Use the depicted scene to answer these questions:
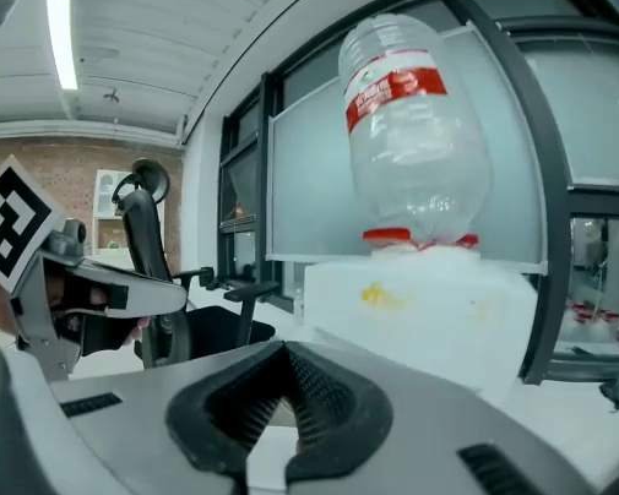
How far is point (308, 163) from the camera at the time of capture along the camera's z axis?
1.144 m

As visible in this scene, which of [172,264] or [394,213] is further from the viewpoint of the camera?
[172,264]

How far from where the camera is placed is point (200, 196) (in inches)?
70.91

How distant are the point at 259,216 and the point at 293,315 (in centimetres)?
76.6

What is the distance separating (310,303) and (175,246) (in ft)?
9.486

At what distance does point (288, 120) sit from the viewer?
1255mm

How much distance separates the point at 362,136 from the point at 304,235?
0.946m

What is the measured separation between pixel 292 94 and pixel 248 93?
653mm

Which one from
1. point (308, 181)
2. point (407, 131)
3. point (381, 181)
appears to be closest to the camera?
point (407, 131)

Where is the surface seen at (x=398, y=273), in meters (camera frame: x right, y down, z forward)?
(0.093, 0.027, 0.183)

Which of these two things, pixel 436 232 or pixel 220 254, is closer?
pixel 436 232

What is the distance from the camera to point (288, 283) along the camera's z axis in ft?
4.696

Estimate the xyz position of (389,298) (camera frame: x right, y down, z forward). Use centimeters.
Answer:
(8.6, 5.4, 18.9)

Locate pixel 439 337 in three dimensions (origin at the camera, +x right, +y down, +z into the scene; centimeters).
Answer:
(12.3, 8.3, 14.7)

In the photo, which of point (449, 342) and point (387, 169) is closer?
point (449, 342)

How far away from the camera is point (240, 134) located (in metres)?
1.824

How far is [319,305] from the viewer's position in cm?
27.1

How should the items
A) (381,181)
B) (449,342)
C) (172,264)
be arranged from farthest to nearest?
(172,264), (381,181), (449,342)

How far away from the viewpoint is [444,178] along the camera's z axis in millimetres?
195

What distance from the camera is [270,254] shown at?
55.42 inches

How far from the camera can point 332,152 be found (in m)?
1.025

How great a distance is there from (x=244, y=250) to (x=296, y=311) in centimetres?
100.4

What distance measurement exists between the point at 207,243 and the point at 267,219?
0.975 meters
